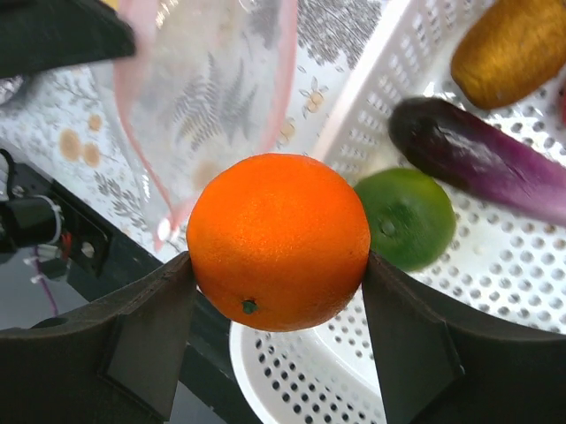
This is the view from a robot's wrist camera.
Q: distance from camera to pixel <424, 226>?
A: 0.216 m
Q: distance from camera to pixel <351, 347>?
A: 0.308 m
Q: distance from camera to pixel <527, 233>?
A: 0.238 m
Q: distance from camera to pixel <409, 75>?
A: 0.228 m
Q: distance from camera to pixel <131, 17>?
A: 0.141 m
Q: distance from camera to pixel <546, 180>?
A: 0.199 m
